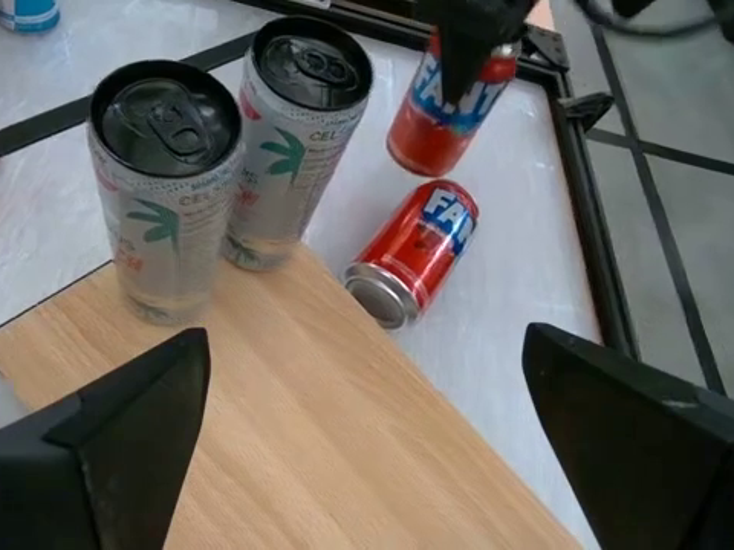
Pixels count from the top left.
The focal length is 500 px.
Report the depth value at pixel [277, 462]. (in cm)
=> 28.7 centimetres
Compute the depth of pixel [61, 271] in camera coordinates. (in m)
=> 0.327 metres
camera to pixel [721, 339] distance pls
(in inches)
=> 69.0 inches
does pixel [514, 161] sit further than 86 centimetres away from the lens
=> no
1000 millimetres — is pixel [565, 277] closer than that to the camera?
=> yes
